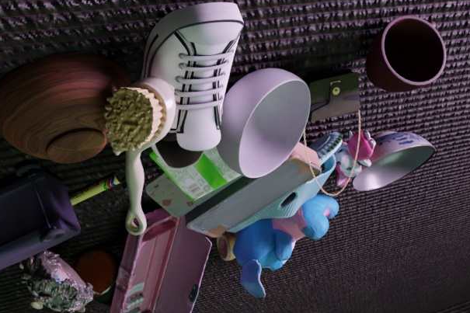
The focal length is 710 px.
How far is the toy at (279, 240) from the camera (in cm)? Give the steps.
Edge pixels: (331, 196), (242, 286)
Physical size ≈ 21.2 cm
Apparent size = sqrt((331 - 242)^2 + (286 - 196)^2) = 127 px
Distance = focal length * physical size / apparent size = 710 * 21.2 / 127 = 118.5 cm
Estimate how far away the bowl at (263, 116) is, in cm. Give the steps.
Edge pixels: (262, 68), (262, 176)
Physical size ≈ 12.9 cm
Apparent size = 176 - 68 = 108 px
Distance = focal length * physical size / apparent size = 710 * 12.9 / 108 = 84.8 cm
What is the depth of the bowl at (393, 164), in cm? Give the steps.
Edge pixels: (353, 187), (431, 143)
Physical size ≈ 14.8 cm
Apparent size = sqrt((431 - 353)^2 + (187 - 143)^2) = 90 px
Distance = focal length * physical size / apparent size = 710 * 14.8 / 90 = 116.8 cm
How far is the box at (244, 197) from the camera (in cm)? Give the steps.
Edge pixels: (167, 210), (321, 161)
Physical size ≈ 22.6 cm
Apparent size = sqrt((321 - 167)^2 + (210 - 161)^2) = 162 px
Distance = focal length * physical size / apparent size = 710 * 22.6 / 162 = 99.0 cm
